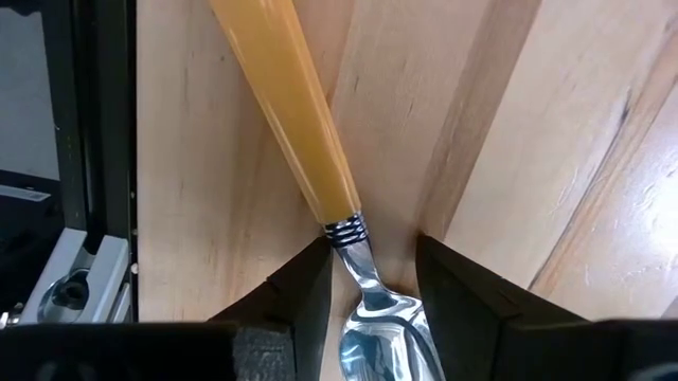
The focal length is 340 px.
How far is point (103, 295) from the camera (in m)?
0.10
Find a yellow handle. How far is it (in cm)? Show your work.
Location: (260, 21)
Edge pixels: (266, 115), (321, 88)
Size in the image = √((321 - 266)² + (115 - 88)²) = 61 px
Actual size ≈ 1.5 cm
Depth = focal length × actual size / size in the image = 340 × 1.5 / 61 = 8.4 cm
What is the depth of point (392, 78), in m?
0.09
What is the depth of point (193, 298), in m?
0.12
